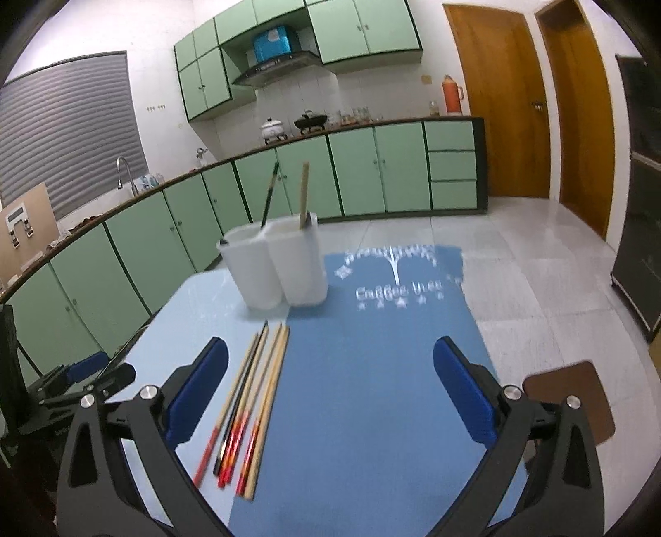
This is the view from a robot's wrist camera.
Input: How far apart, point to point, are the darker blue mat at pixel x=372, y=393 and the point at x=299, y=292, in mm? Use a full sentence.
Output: Going straight from the darker blue mat at pixel x=372, y=393 to the point at x=299, y=292 covers 190 millimetres.
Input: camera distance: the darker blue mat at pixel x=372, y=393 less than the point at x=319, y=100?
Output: yes
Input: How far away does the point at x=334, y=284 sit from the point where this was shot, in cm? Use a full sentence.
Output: The camera sees the point at x=334, y=284 at a depth of 42.2 centimetres.
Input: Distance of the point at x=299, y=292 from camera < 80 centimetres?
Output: yes
